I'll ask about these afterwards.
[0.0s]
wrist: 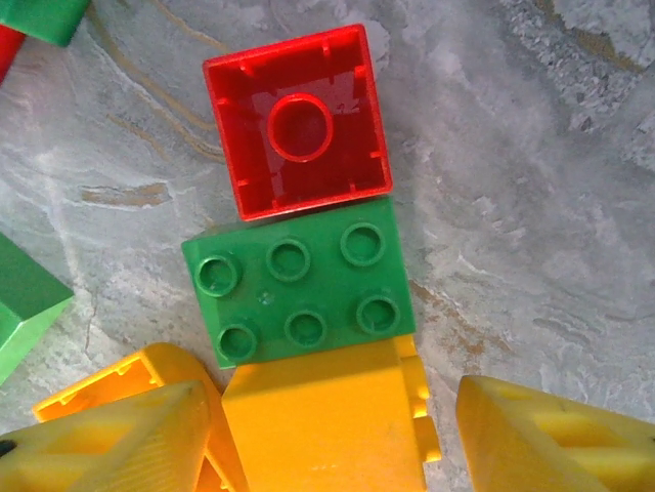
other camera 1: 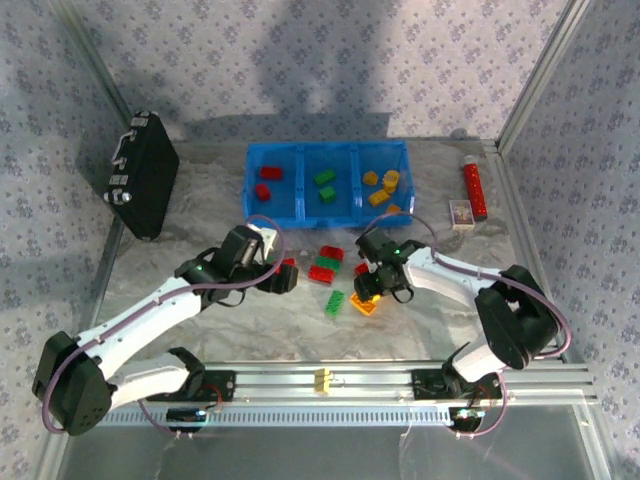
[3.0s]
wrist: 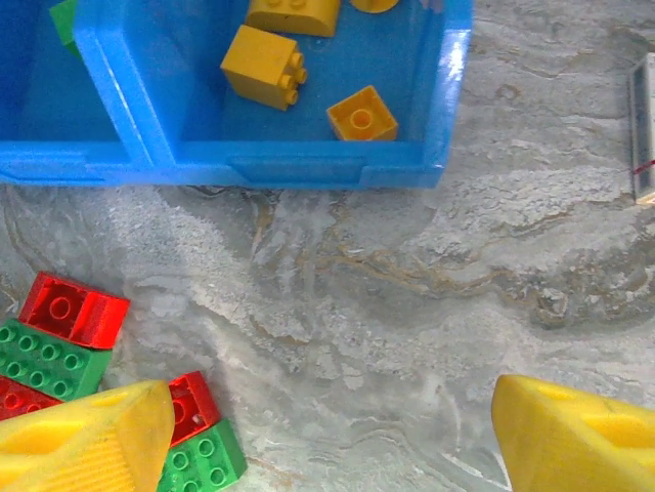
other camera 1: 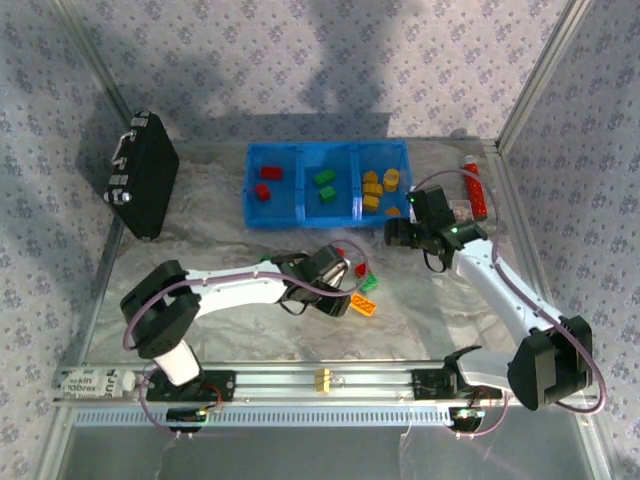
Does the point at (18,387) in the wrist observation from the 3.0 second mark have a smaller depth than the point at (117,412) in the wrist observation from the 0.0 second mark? No
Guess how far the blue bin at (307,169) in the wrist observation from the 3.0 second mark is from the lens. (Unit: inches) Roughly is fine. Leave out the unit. 8
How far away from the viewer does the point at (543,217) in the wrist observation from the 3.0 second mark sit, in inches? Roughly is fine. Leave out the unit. 10
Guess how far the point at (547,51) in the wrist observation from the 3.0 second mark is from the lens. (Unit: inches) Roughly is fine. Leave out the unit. 10
